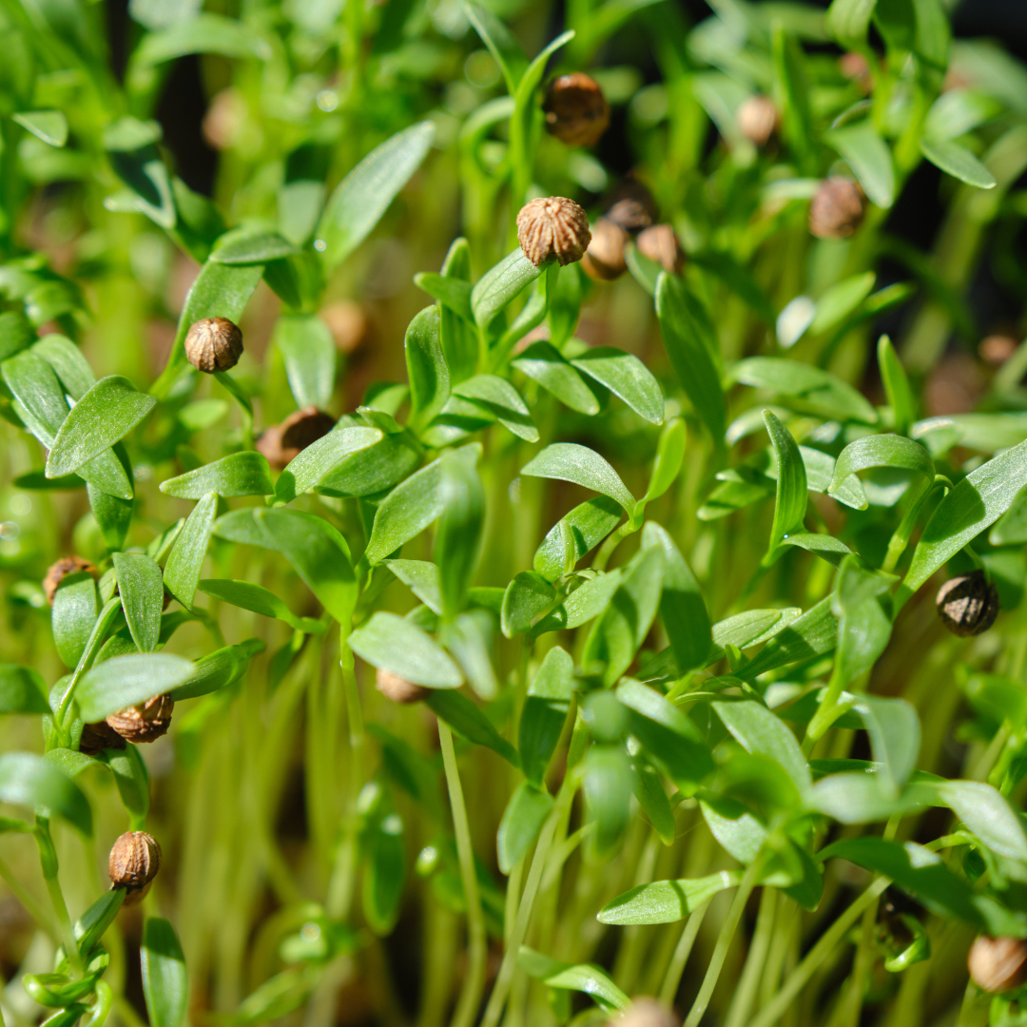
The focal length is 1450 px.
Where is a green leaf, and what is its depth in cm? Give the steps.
Location: (691, 355)
Edges: (660, 274), (720, 445)
Size in the image = √((720 − 660)² + (445 − 274)²) = 181 px
Physical size ≈ 1.1 cm
Depth = focal length × physical size / size in the image = 1450 × 1.1 / 181 = 8.8 cm
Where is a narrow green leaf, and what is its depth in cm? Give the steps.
Location: (371, 191)
Edges: (321, 254), (426, 121)
Size in the image = √((426 − 321)² + (254 − 121)²) = 169 px
Physical size ≈ 1.1 cm
Depth = focal length × physical size / size in the image = 1450 × 1.1 / 169 = 9.4 cm
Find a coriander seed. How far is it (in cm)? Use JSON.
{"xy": [552, 230], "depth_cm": 7.8}
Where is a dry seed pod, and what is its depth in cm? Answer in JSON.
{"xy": [294, 435], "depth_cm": 8.7}
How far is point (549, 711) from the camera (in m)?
0.076
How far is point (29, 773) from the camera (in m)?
0.072
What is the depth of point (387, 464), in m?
0.081
